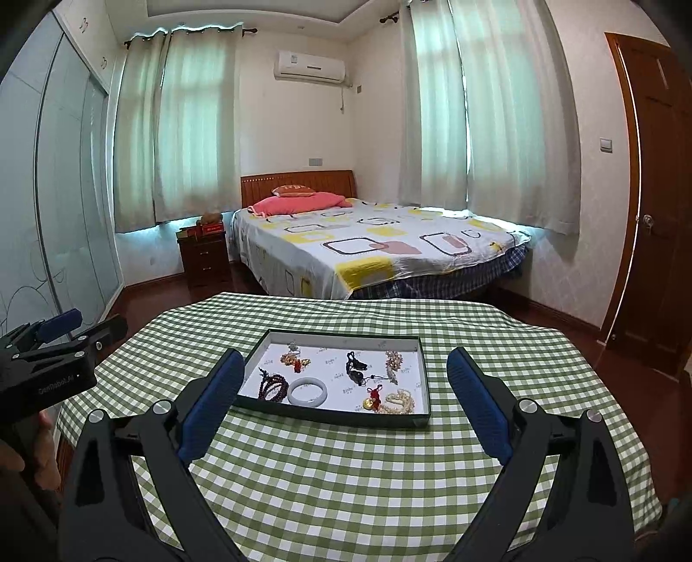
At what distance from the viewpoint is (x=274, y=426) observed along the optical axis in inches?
14.38

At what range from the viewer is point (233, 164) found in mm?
2285

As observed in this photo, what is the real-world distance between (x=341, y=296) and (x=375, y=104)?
2608 millimetres

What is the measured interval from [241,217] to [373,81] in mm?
2098

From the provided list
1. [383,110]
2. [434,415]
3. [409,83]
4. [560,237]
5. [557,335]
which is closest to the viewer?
[434,415]

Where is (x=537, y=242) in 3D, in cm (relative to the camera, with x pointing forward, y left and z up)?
(146.6, -130.3, 25.0)

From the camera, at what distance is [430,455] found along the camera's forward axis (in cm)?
30.3

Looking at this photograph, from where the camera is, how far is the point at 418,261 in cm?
101.3

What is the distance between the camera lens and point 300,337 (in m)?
0.570

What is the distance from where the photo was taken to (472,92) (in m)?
1.475

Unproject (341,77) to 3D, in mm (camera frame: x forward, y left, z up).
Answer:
(2542, 60, 2432)

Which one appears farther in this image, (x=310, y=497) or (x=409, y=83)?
(x=409, y=83)

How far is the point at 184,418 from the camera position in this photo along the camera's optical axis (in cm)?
6.7

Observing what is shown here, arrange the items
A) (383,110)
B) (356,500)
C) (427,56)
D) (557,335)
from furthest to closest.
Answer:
(383,110) > (427,56) > (557,335) > (356,500)

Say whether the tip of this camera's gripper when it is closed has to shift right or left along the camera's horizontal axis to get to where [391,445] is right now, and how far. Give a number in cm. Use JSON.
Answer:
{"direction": "right", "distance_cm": 6.4}

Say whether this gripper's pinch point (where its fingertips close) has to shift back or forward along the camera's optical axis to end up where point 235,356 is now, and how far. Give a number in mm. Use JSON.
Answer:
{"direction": "back", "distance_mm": 22}

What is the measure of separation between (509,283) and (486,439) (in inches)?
79.08

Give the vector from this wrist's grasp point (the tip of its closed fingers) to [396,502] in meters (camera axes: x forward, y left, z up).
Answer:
(0.109, -0.061, -0.240)

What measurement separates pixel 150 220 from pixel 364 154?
7.953ft

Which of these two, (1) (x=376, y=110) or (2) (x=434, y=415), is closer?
(2) (x=434, y=415)

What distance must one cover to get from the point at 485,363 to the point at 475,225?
134.5 cm

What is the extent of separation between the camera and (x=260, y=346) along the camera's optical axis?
531 millimetres

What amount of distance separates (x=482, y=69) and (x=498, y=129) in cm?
52.2

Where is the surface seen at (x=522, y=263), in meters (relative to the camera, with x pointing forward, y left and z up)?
(1.599, -1.249, 0.108)

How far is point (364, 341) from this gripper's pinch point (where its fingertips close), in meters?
0.433

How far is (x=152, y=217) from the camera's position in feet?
6.518

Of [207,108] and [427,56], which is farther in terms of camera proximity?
[207,108]
